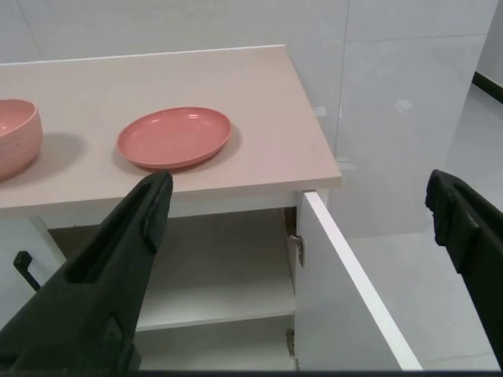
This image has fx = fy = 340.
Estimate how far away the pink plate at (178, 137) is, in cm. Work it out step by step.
Actual span ≈ 16.4 cm
Endpoints: (117, 143), (230, 133)
Span in the image = √((230 − 117)² + (143 − 133)²) = 113 px
Distance from the camera = focal length × actual span / span in the image = 340 × 16.4 / 113 = 49.3 cm
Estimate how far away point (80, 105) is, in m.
0.64
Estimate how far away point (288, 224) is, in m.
0.56
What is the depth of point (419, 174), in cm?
131.9
